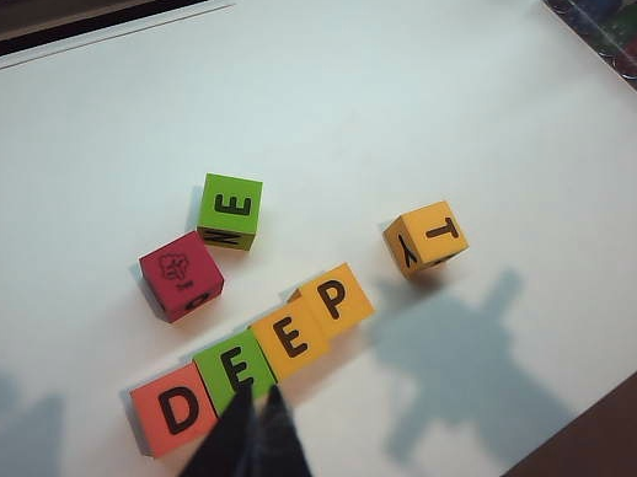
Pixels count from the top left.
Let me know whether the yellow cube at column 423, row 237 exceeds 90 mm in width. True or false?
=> false
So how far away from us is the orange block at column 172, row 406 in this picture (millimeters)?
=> 414 mm from the camera.
